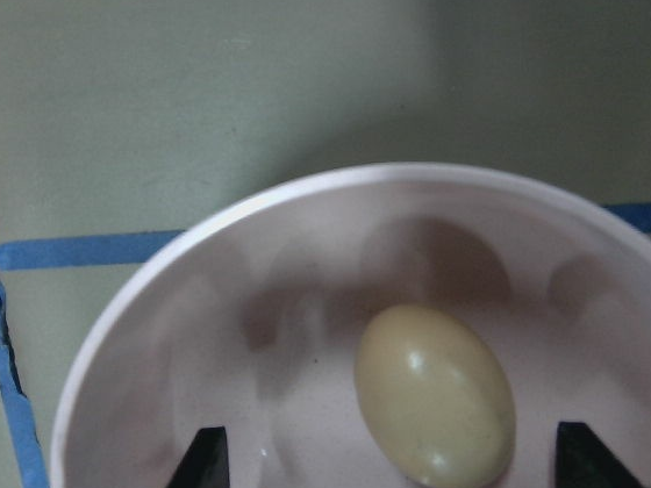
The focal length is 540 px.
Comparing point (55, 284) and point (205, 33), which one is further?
point (55, 284)

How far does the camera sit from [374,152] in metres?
0.164

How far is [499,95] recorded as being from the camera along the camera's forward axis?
6.24 inches

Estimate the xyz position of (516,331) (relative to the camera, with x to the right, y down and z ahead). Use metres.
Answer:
(0.058, 0.026, 0.160)

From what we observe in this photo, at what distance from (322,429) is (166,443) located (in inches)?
2.05

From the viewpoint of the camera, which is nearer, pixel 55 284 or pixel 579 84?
pixel 579 84

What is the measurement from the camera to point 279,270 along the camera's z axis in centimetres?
15.8

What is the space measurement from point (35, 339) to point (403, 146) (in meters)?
0.138

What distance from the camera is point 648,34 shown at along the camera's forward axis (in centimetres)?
15.2

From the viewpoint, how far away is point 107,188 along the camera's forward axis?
0.562 ft

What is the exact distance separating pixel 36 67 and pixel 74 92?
0.013m

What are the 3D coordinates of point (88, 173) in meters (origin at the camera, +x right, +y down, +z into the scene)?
(-0.073, -0.022, 0.171)

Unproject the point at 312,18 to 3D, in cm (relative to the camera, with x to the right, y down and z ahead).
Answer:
(-0.4, -6.5, 15.6)

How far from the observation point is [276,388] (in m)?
0.173

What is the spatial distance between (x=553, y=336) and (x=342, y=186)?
94 millimetres

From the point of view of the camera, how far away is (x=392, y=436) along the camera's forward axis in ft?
0.488

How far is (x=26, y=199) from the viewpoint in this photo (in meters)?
0.174

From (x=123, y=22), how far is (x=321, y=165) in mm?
70

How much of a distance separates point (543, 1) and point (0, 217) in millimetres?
178

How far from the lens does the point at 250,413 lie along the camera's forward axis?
171 millimetres

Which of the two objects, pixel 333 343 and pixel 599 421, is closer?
pixel 599 421
